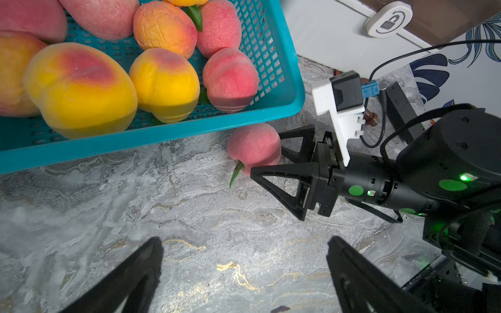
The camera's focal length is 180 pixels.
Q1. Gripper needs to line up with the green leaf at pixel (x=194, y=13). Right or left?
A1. Left

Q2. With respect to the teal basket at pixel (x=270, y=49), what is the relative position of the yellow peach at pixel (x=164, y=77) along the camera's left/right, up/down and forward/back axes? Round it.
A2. 0.12 metres left, 0.06 metres down, 0.06 metres back

